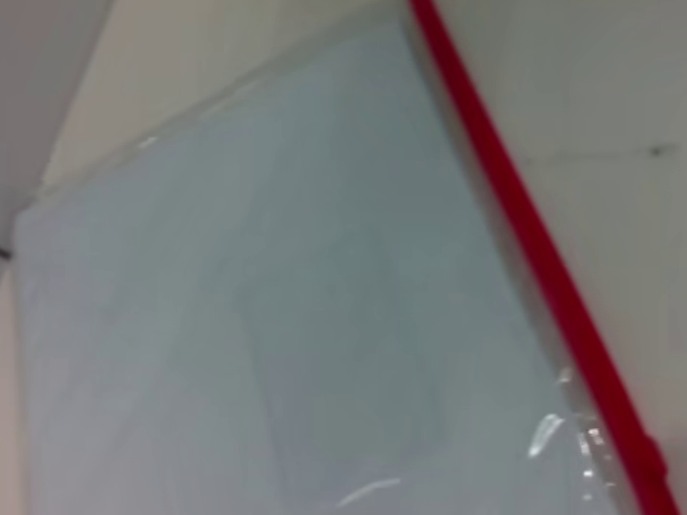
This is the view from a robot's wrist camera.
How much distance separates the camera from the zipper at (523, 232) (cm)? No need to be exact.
31
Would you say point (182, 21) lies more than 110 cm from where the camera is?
No.
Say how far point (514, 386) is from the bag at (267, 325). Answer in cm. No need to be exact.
11
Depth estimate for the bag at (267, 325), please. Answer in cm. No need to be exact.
34
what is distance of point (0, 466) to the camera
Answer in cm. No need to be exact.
37
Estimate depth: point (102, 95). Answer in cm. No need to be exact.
46
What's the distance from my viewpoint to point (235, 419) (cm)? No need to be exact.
33
